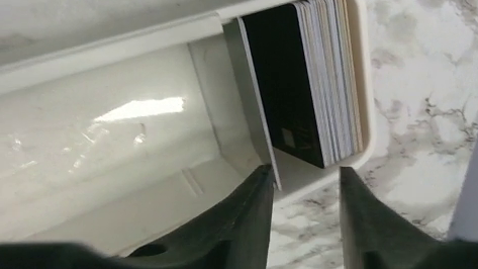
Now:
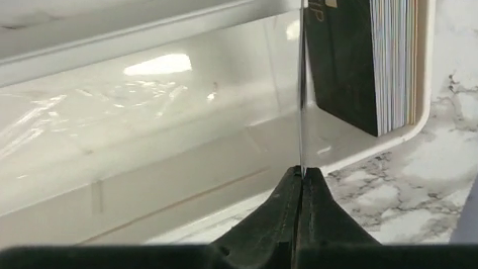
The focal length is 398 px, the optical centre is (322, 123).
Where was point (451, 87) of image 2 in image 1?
[428, 110]
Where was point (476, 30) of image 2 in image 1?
[448, 54]
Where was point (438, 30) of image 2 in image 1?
[412, 54]
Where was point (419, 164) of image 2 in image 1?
[402, 189]
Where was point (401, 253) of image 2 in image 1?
on the gripper
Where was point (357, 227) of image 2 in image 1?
on the gripper
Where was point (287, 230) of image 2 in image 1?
on the gripper
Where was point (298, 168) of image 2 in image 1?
on the gripper
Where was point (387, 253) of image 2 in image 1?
on the gripper
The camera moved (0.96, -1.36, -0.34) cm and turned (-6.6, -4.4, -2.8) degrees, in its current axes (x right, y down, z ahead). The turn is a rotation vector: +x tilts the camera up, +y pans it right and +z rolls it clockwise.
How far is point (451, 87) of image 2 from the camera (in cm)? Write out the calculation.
Same point in image 1: (428, 110)
Lens distortion: small
Corrected for the turn = (428, 110) rotated by (6.6, 4.4, 2.8) degrees = (464, 69)
Disparity in y = 69 - 87 = -18 px
Pixels from centre = 69 - 123 = -54 px
Depth = (focal length · move down - pixels from centre · move ahead) / disparity = (398 · (-1.36) - (-54) · (-0.34)) / (-18) = (-541.28 - 18.36) / (-18) = -559.64 / (-18) = 31.1 cm
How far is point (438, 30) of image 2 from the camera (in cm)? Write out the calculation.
Same point in image 1: (412, 54)
Lens distortion: small
Corrected for the turn = (412, 54) rotated by (6.6, 4.4, 2.8) degrees = (452, 9)
Disparity in y = 9 - 30 = -21 px
Pixels from centre = 9 - 123 = -114 px
Depth = (focal length · move down - pixels from centre · move ahead) / disparity = (398 · (-1.36) - (-114) · (-0.34)) / (-21) = (-541.28 - 38.76) / (-21) = -580.04 / (-21) = 27.6 cm
